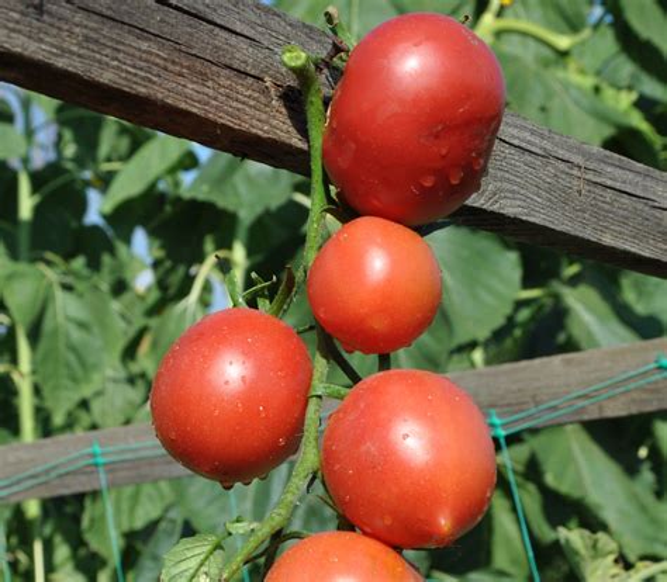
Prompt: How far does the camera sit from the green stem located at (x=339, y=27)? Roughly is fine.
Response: 0.7 m

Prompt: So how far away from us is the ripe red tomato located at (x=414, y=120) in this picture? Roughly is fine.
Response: 0.7 m

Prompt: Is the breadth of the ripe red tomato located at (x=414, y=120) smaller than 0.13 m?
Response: yes

